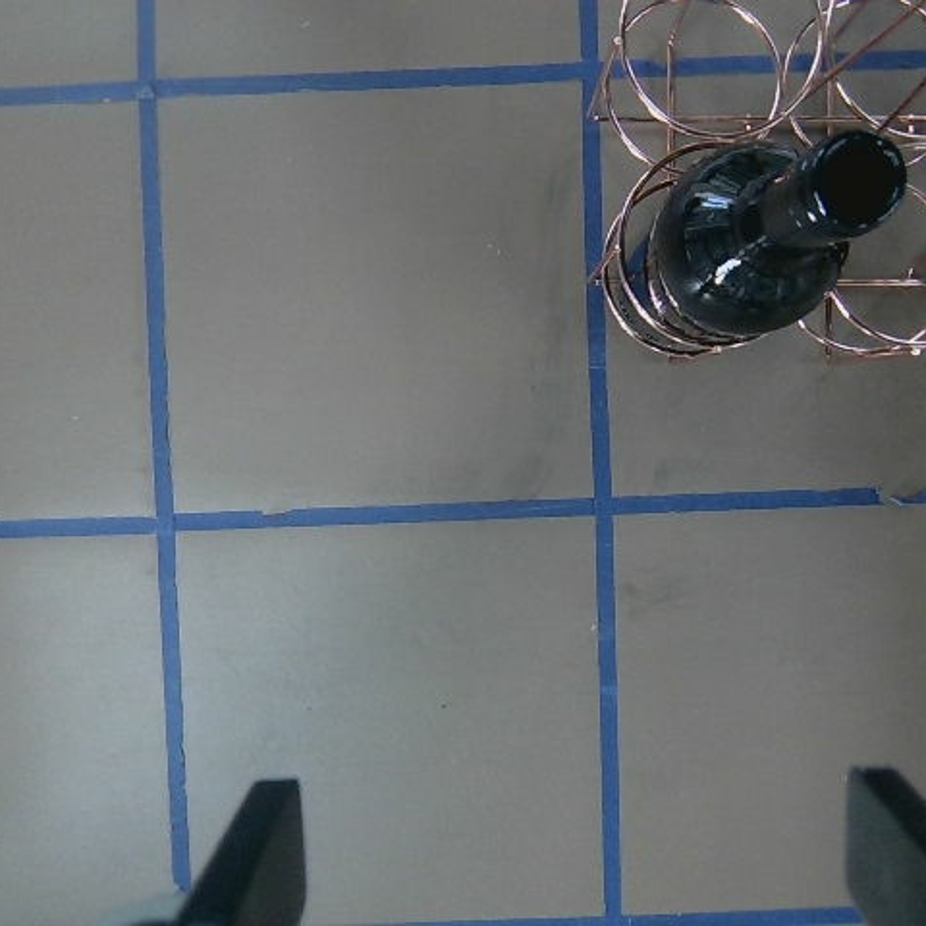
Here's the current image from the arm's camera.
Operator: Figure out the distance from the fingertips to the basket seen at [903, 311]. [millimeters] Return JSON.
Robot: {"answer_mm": 415}
